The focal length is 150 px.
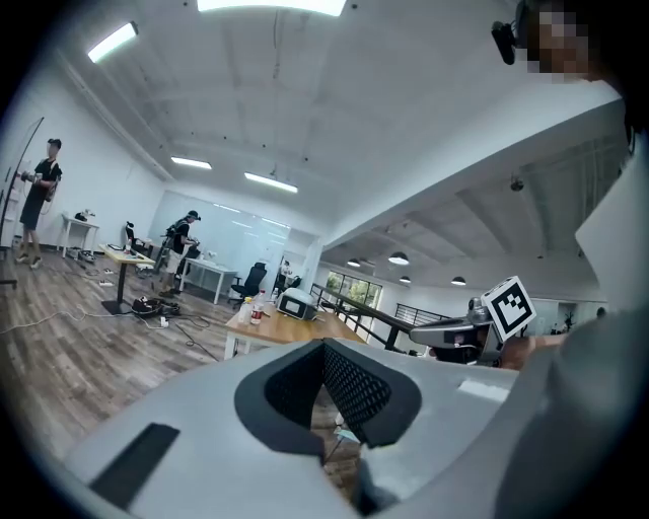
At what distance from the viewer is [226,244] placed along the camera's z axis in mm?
3850

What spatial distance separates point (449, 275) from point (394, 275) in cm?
254.9

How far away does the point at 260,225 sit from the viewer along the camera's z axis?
163.48 inches

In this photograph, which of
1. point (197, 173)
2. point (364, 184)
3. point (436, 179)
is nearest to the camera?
point (436, 179)

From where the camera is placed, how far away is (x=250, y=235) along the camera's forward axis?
160.02 inches

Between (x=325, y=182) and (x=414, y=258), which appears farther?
(x=414, y=258)

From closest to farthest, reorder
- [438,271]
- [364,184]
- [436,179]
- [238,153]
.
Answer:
[436,179] < [364,184] < [238,153] < [438,271]

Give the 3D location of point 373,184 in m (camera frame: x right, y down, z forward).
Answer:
(0.825, -1.257, 2.300)

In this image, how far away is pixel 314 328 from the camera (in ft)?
3.891

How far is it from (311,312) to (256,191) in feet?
13.899

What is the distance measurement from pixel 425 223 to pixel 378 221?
318.5cm

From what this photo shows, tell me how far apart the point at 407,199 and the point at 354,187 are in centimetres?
219.4

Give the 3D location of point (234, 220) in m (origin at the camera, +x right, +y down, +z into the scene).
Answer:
(-2.533, -1.177, 3.970)

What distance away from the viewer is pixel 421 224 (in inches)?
163.30

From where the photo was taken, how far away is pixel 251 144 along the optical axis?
3.060 meters

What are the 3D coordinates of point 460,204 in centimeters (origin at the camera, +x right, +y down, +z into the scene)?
(330.2, -137.8, 283.3)

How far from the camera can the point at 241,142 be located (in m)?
3.014

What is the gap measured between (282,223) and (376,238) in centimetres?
394.3

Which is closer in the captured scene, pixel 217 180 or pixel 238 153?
pixel 238 153

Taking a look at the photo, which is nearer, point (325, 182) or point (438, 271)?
point (325, 182)

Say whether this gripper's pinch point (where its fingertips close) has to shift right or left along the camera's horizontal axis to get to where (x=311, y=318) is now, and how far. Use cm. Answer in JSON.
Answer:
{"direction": "left", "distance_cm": 11.6}

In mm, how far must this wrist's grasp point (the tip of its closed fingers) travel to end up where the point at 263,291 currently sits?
967

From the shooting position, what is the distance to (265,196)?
13.781ft

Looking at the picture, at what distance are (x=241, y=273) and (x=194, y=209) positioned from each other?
2.493 meters

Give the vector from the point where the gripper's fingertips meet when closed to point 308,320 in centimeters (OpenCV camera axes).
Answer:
(-14.2, 49.5, 124.9)

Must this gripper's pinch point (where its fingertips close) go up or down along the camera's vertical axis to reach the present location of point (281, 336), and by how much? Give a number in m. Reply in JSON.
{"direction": "down", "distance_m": 0.411}

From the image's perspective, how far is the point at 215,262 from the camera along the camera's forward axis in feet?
12.192
